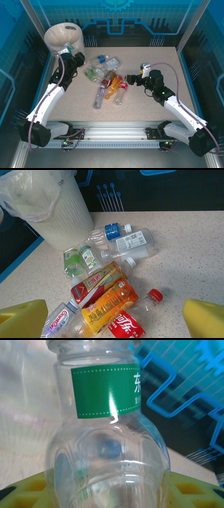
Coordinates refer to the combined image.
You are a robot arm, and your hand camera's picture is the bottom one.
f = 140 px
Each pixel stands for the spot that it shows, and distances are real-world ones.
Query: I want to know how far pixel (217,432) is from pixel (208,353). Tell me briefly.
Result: The distance from pixel (217,432) to pixel (208,353) is 13.7 inches.
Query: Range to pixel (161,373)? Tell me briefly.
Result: The distance between the lens and pixel (161,373) is 16.9 inches.
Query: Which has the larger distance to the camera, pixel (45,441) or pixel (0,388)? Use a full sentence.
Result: Of pixel (45,441) and pixel (0,388), the one sitting further away is pixel (45,441).
